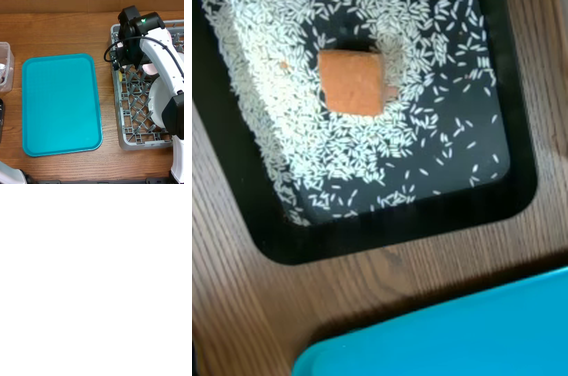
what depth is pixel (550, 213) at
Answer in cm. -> 31.4 cm
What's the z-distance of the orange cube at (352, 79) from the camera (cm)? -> 26.8 cm
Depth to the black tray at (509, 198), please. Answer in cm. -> 29.2 cm
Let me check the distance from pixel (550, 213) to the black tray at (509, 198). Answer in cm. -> 4.5 cm
